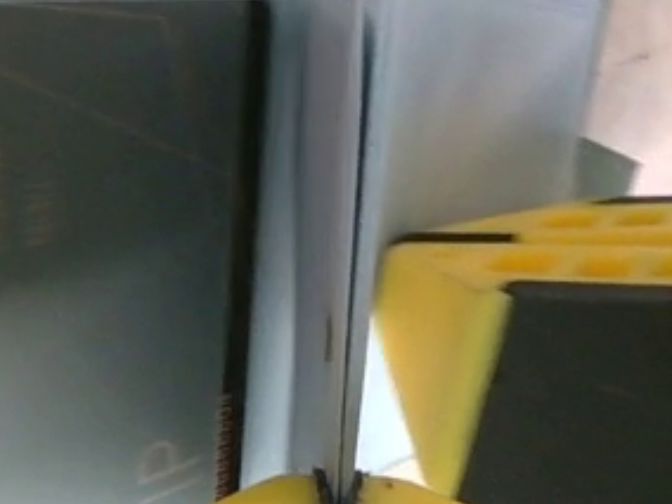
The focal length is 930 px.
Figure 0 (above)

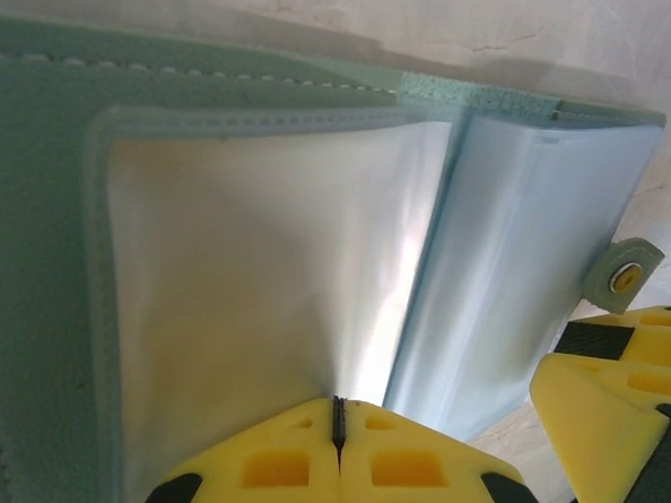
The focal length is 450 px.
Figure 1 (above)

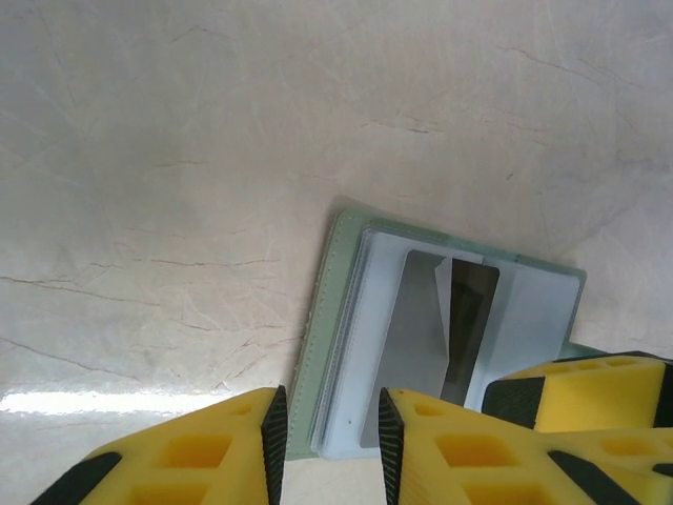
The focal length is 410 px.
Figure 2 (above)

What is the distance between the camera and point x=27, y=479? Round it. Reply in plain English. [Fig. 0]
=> The distance from the camera to point x=27, y=479 is 13 cm.
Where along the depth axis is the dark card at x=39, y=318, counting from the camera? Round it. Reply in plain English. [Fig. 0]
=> The range from the camera to the dark card at x=39, y=318 is 12 cm.
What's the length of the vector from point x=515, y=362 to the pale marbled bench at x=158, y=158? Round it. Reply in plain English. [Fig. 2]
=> The Euclidean distance from point x=515, y=362 to the pale marbled bench at x=158, y=158 measures 19 cm.
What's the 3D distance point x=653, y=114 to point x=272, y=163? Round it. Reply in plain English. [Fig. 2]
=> The distance of point x=653, y=114 from point x=272, y=163 is about 23 cm.
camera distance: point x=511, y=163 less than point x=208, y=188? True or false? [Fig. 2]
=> false
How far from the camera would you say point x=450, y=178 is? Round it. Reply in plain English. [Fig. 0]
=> The image puts point x=450, y=178 at a depth of 16 cm.
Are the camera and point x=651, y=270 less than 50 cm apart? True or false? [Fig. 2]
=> true
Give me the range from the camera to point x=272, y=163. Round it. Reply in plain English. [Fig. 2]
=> Relative to the camera, point x=272, y=163 sits at a depth of 15 cm.
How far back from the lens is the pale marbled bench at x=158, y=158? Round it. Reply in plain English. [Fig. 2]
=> The distance between the camera and the pale marbled bench at x=158, y=158 comes out to 13 cm.
